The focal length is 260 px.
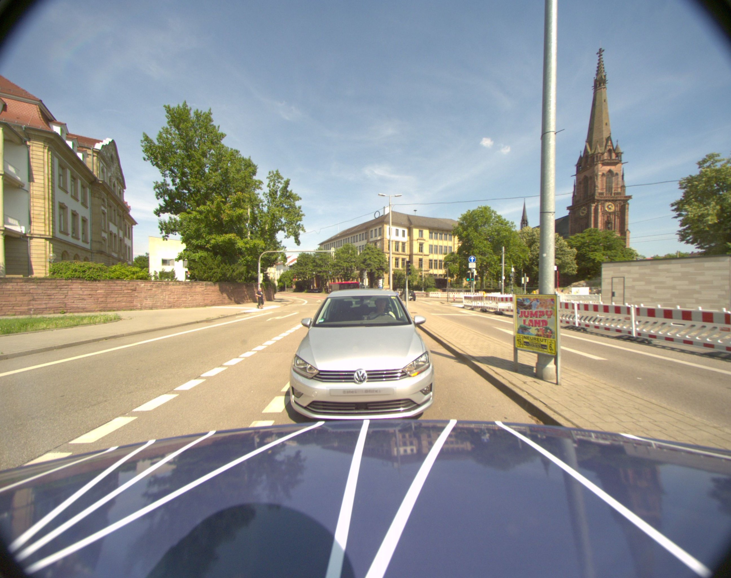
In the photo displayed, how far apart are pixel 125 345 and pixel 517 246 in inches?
2477

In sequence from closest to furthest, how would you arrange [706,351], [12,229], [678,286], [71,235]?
[706,351]
[678,286]
[12,229]
[71,235]

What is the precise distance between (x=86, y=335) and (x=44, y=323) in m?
3.90

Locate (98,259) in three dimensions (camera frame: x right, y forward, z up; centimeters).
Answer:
(-3432, 3280, 415)

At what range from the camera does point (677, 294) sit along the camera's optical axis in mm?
10869

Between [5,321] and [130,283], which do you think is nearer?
[5,321]

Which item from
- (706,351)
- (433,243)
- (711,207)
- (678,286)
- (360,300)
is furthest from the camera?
(433,243)

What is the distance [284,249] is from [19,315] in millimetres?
19136

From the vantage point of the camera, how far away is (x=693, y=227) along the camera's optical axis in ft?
115

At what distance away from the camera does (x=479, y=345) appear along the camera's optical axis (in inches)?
270

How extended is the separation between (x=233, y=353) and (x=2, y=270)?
91.0ft

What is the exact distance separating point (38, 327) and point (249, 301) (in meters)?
18.5

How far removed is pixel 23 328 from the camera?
979cm

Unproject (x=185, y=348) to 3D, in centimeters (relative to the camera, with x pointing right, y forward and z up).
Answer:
(-562, 794, -174)

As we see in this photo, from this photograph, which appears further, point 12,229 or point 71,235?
point 71,235

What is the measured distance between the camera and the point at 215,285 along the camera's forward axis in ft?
79.8

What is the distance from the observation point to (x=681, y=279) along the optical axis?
10.8 metres

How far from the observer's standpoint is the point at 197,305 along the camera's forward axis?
22669 millimetres

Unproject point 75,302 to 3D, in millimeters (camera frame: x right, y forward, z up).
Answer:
(-18495, 16299, -674)

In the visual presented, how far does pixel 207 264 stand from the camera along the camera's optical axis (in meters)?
23.4

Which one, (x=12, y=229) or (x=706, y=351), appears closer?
(x=706, y=351)

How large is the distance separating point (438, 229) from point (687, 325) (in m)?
73.6

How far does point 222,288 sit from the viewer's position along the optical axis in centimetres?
2507
